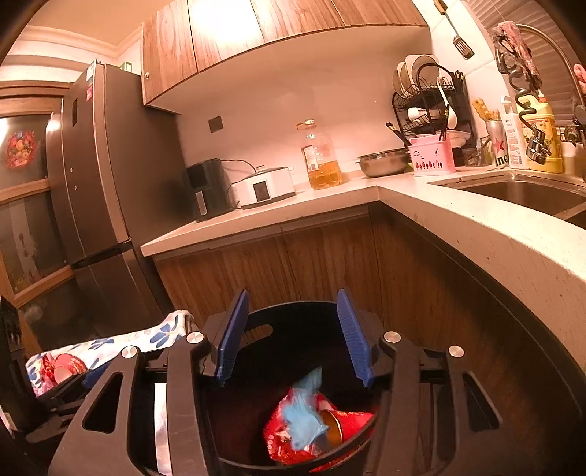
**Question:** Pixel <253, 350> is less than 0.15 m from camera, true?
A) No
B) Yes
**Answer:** A

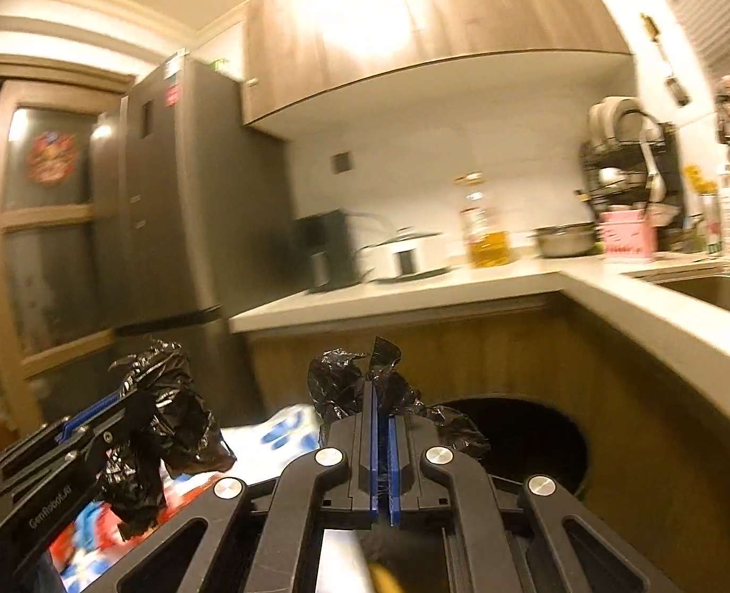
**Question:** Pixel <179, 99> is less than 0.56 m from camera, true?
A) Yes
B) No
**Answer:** B

